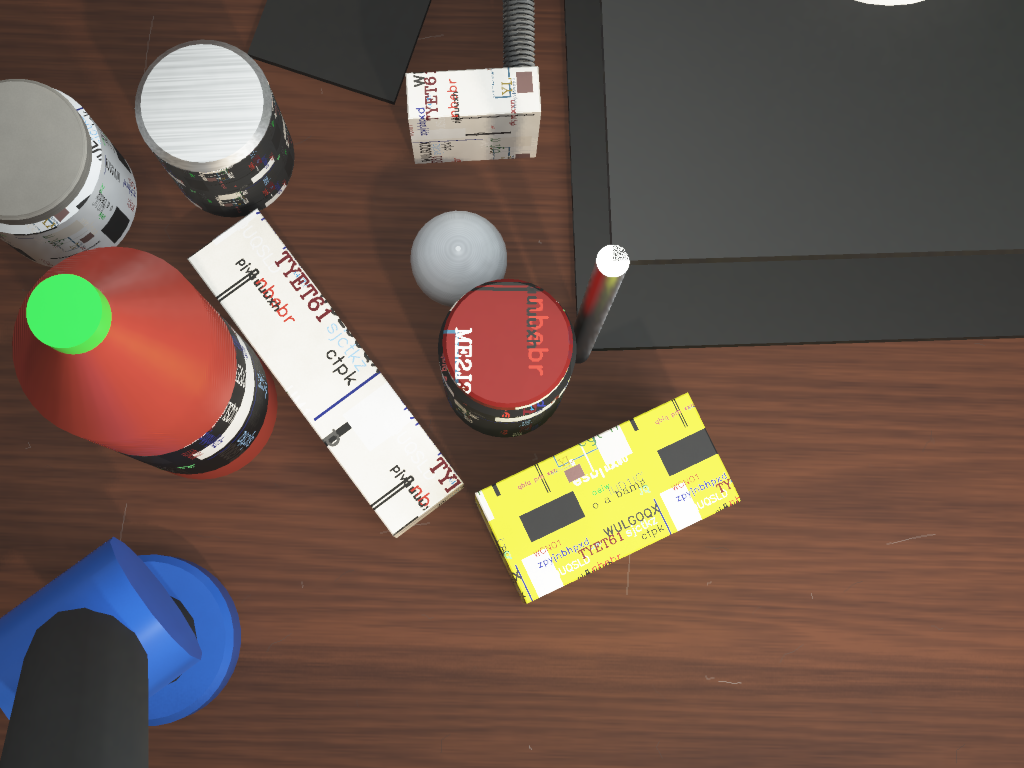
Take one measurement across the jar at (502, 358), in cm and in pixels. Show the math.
Actual size ≈ 7.0 cm
Endpoints: (439, 358), (575, 358)
Size in pixels = 575 − 439 = 136 px
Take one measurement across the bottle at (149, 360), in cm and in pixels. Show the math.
Actual size ≈ 8.7 cm
Endpoints: (113, 450), (183, 276)
Size in pixels = √((183 − 113)² + (450 − 276)²) = 188 px
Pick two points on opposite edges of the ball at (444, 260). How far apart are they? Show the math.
Actual size ≈ 5.5 cm
Endpoints: (415, 277), (498, 231)
Size in pixels = √((498 − 415)² + (277 − 231)²) = 95 px
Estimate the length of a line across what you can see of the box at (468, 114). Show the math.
Actual size ≈ 7.3 cm
Endpoints: (408, 118), (540, 111)
Size in pixels = √((540 − 408)² + (118 − 111)²) = 132 px
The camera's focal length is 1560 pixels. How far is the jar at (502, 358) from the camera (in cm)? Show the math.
Distance = focal length × actual size ÷ size in pixels = 1560 × 7.0 ÷ 136 = 80.3 cm
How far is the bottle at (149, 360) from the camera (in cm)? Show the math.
Distance = focal length × actual size ÷ size in pixels = 1560 × 8.7 ÷ 188 = 72.2 cm
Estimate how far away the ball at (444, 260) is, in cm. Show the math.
Distance = focal length × actual size ÷ size in pixels = 1560 × 5.5 ÷ 95 = 90.3 cm
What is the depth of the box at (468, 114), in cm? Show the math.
Distance = focal length × actual size ÷ size in pixels = 1560 × 7.3 ÷ 132 = 86.3 cm
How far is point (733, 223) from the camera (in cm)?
68.6
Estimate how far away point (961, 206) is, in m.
0.689
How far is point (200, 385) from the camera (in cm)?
69.9
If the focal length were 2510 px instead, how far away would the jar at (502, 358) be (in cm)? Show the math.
Distance = focal length × actual size ÷ size in pixels = 2510 × 7.0 ÷ 136 = 129.2 cm
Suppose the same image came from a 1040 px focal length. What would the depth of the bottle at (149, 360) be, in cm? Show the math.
Distance = focal length × actual size ÷ size in pixels = 1040 × 8.7 ÷ 188 = 48.1 cm
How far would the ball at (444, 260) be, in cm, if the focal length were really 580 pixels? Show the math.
Distance = focal length × actual size ÷ size in pixels = 580 × 5.5 ÷ 95 = 33.6 cm
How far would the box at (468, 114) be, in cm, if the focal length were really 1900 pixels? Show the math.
Distance = focal length × actual size ÷ size in pixels = 1900 × 7.3 ÷ 132 = 105.1 cm
